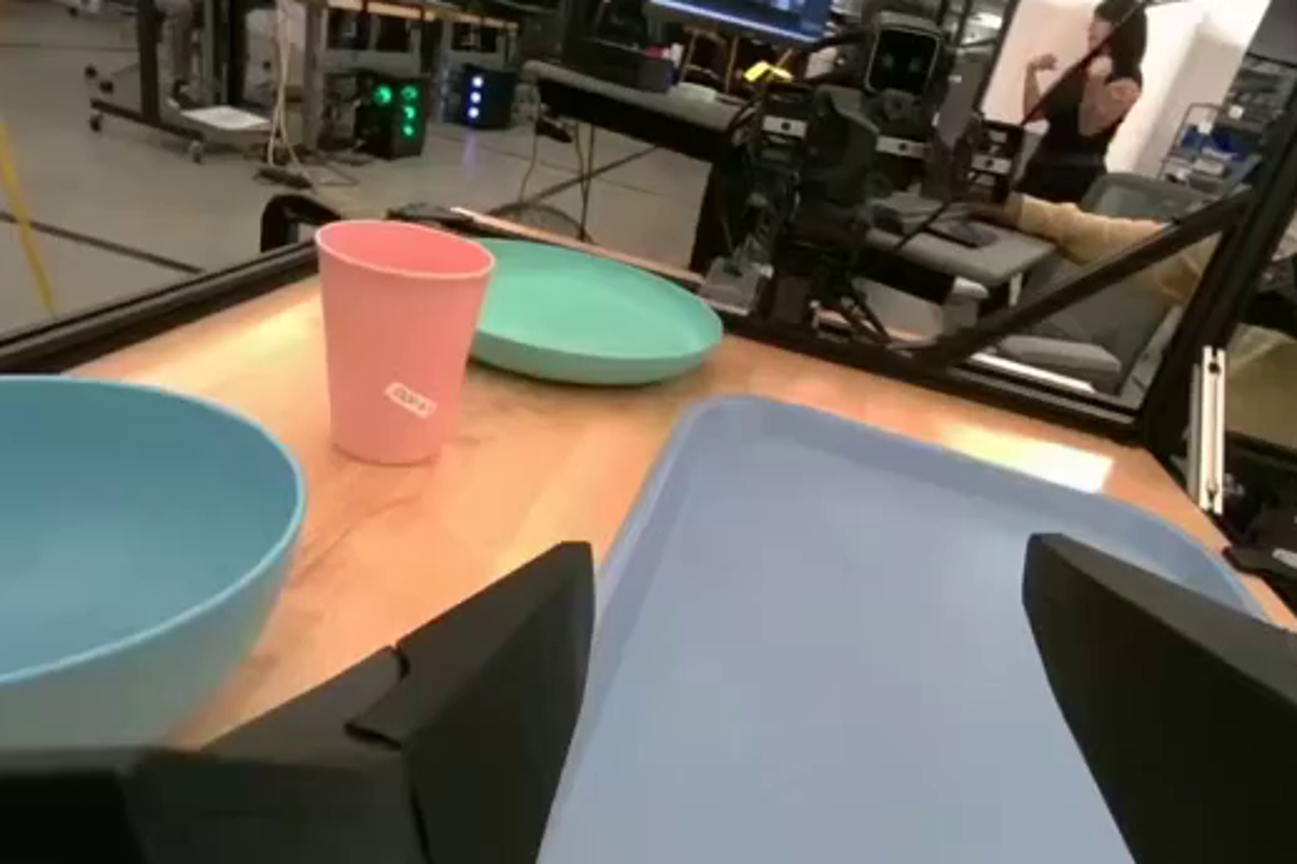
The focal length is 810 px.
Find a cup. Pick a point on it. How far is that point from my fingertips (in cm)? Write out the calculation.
Where the fingertips would meet: pixel (803, 563), depth ≈ 11.0 cm
Cup: pixel (411, 316), depth ≈ 37.5 cm
Ahead = object depth − fingertip depth = 37.5 − 11.0 = 26.5 cm
Right of the fingertips ≈ -15.7 cm
Down from the fingertips ≈ -6.7 cm
Total distance = √(ahead² + right² + down²) = √(26.5² + (-15.7)² + (-6.7)²) = 31.5 cm
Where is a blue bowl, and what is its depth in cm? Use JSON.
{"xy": [111, 497], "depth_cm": 28.5}
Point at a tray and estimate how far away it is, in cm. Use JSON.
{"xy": [825, 725], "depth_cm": 33.0}
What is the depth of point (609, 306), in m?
0.689
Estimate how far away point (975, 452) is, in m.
0.649
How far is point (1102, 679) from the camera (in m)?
0.088
